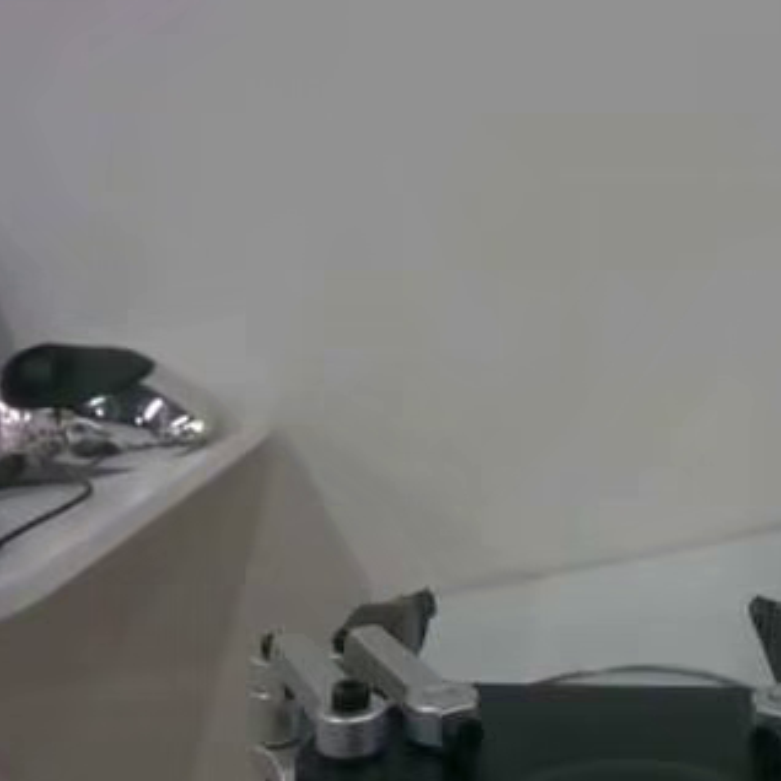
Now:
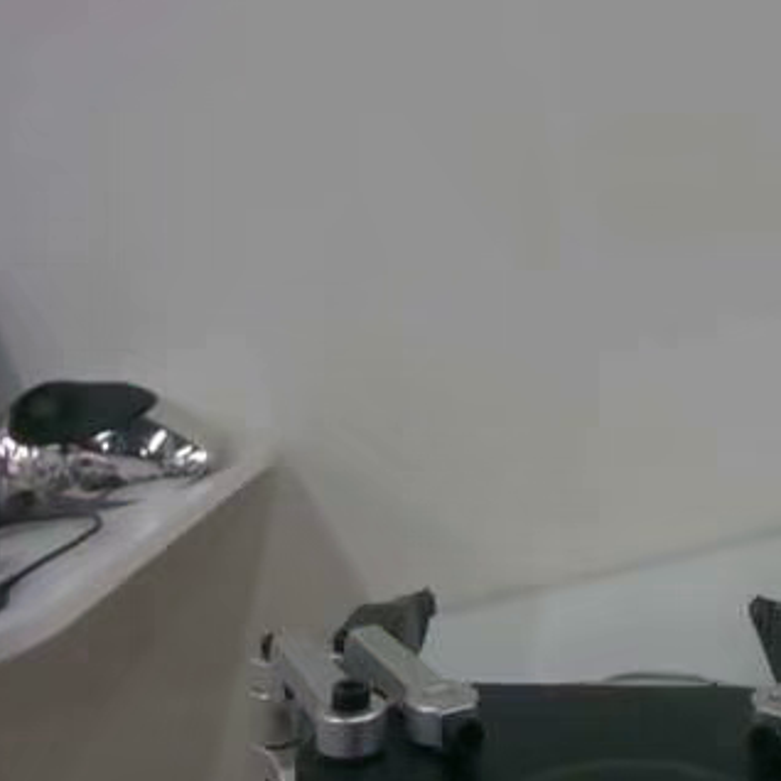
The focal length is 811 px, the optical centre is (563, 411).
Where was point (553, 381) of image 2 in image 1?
[562, 363]
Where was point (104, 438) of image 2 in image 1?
[98, 404]
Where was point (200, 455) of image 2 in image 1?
[196, 425]
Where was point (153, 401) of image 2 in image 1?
[150, 367]
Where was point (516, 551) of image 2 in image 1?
[517, 535]
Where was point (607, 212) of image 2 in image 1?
[624, 190]
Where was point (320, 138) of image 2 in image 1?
[331, 103]
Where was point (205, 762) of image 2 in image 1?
[191, 739]
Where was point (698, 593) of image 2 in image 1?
[702, 585]
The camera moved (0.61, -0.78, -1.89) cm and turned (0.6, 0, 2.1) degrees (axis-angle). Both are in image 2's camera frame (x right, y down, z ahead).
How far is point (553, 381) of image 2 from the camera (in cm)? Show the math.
Match in image 1: (562, 363)
Lens distortion: small
Corrected for the turn = (562, 363) rotated by (-0.6, 0, -2.1) degrees = (560, 372)
Parallax in y = 372 - 381 = -9 px, too small to triangulate
Depth ≈ 73.6 cm
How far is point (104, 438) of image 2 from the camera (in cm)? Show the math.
Match in image 1: (98, 404)
Lens distortion: small
Corrected for the turn = (98, 404) rotated by (-0.6, 0, -2.1) degrees = (98, 430)
Parallax in y = 430 - 438 = -8 px, too small to triangulate
Depth ≈ 67.9 cm
